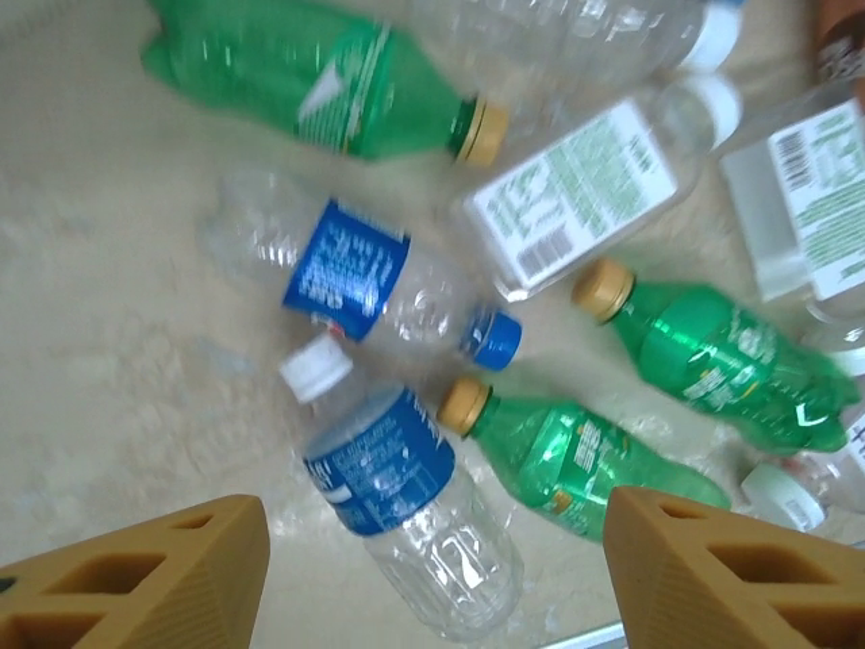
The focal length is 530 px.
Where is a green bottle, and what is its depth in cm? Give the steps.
Position in the image: (581, 460)
Edge pixels: (565, 529), (621, 429)
Apparent size = sqrt((621 - 565)**2 + (529 - 429)**2) = 115 px
Real size ~ 5.8 cm
Depth = focal length * real size / apparent size = 530 * 5.8 / 115 = 26.7 cm
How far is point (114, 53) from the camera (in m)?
0.256
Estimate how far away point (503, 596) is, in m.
0.251
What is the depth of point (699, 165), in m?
0.268
